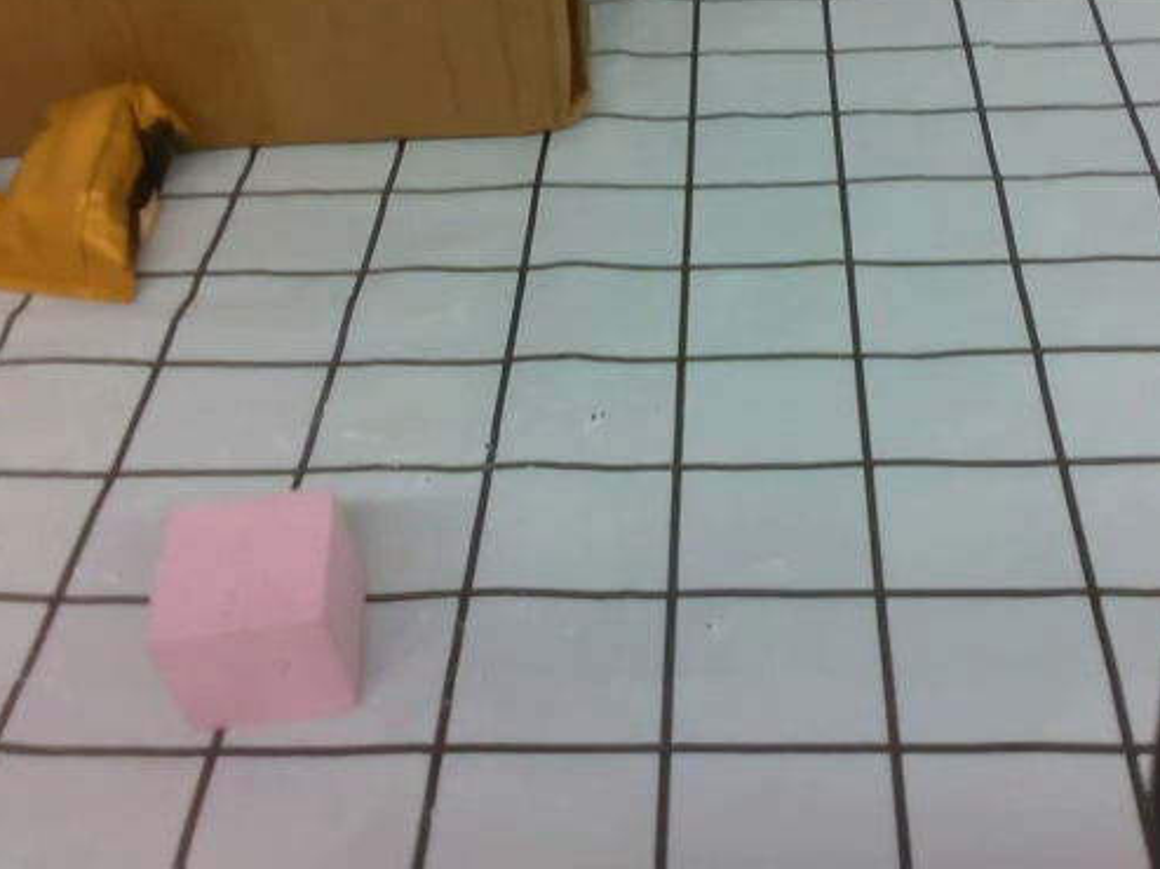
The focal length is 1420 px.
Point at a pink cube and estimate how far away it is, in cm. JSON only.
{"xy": [259, 604], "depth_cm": 31.2}
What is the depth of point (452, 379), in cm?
41.6
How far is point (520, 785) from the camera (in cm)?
32.2
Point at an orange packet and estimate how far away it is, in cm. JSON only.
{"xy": [83, 186], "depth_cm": 41.8}
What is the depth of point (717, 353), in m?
0.424
